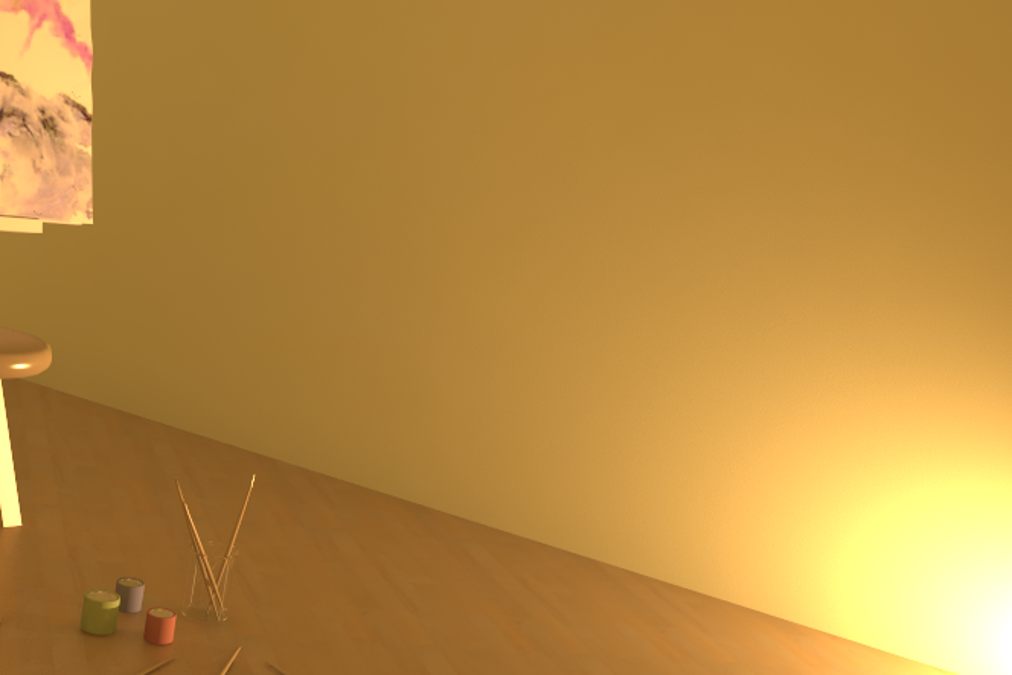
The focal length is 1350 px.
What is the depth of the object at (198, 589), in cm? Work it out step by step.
Edge pixels: (214, 555), (206, 622)
Actual span ≈ 14.6 cm
Span in the image = sqrt((214 - 206)^2 + (622 - 555)^2) = 67 px
Distance = focal length * actual span / span in the image = 1350 * 14.6 / 67 = 294.2 cm
